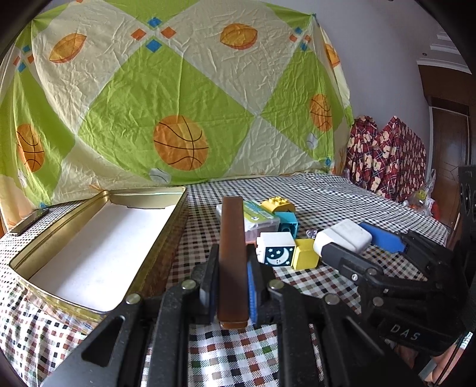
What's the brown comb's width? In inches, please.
0.6

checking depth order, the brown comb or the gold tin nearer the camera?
brown comb

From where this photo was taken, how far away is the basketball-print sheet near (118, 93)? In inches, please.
13.4

